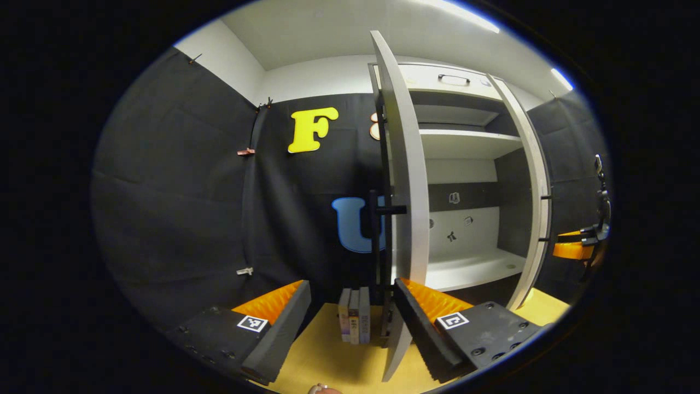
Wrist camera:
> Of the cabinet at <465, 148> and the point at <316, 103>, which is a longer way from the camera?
the point at <316, 103>
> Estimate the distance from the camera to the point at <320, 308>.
0.851 m
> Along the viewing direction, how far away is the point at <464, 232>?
0.590 m
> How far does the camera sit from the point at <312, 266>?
0.866 m
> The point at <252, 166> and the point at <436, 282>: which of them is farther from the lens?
the point at <252, 166>
